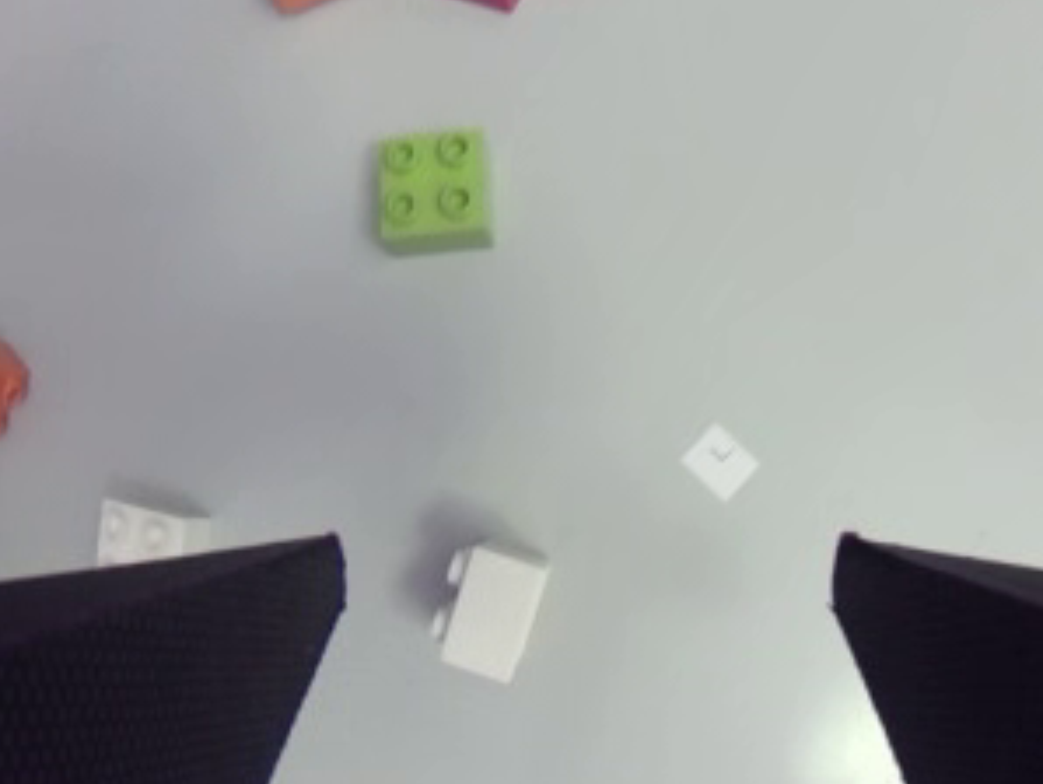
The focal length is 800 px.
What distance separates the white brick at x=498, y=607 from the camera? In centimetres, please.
19.4 centimetres
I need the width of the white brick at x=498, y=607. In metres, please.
0.023 metres
